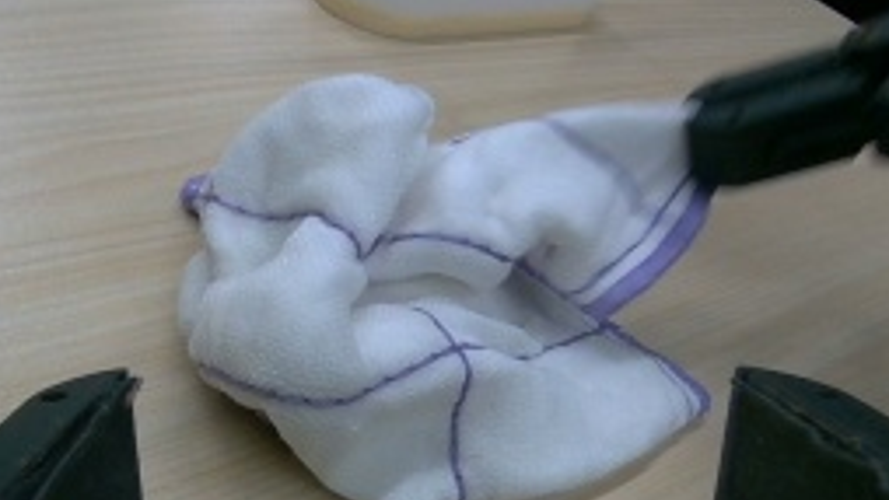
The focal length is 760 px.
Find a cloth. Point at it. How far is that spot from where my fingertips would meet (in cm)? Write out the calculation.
Where the fingertips would meet: pixel (436, 404), depth ≈ 11.4 cm
Cloth: pixel (414, 302), depth ≈ 17.0 cm
Forward = object depth - fingertip depth = 17.0 - 11.4 = 5.6 cm
Right of the fingertips ≈ 0.0 cm
Down from the fingertips ≈ -1.9 cm
Total distance = √(forward² + right² + down²) = √(5.6² + 0.0² + (-1.9)²) = 5.9 cm
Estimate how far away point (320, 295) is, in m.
0.146
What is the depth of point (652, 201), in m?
0.201
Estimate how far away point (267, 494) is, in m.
0.165
